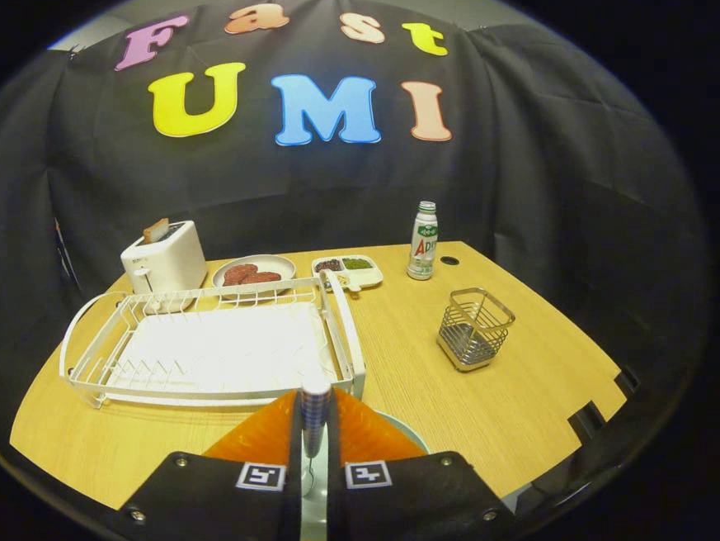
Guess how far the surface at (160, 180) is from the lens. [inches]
24.2 inches.
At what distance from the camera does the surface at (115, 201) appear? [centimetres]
About 56.8 centimetres.
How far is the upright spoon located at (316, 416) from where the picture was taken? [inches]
About 4.3 inches.
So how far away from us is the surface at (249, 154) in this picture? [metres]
0.692 metres, roughly.
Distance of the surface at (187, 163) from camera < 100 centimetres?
yes
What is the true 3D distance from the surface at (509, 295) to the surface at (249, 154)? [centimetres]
Somewhere around 83.6 centimetres.
